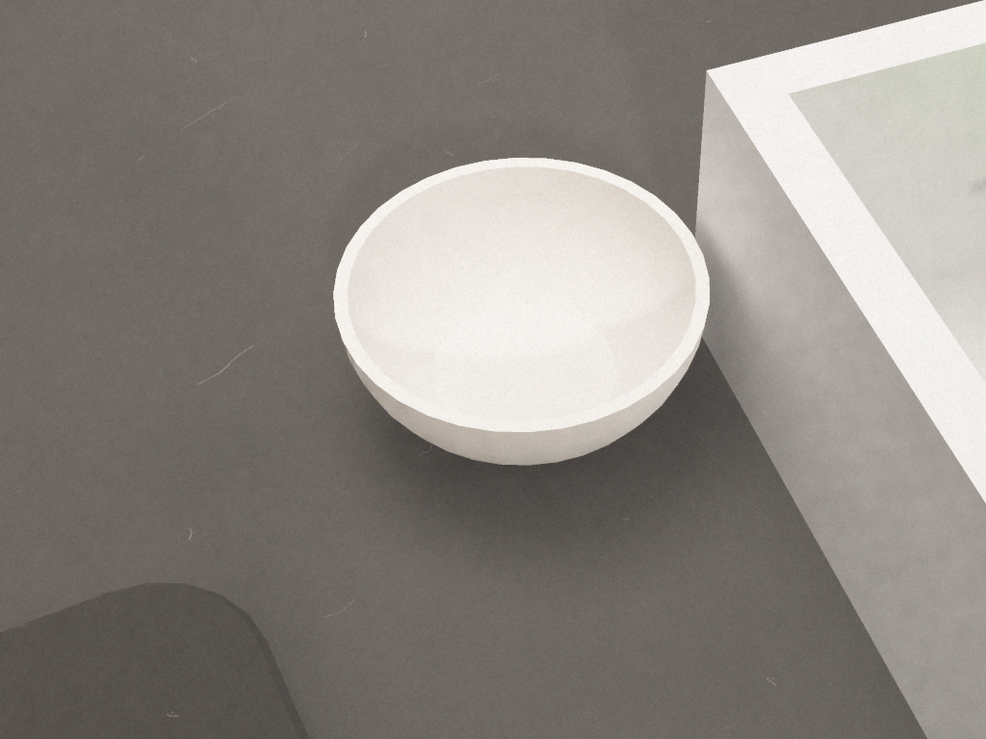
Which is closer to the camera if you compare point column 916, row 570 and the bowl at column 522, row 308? Point column 916, row 570.
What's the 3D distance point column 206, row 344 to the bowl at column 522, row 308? About 75 mm.
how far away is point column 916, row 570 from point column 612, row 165 About 164 mm.
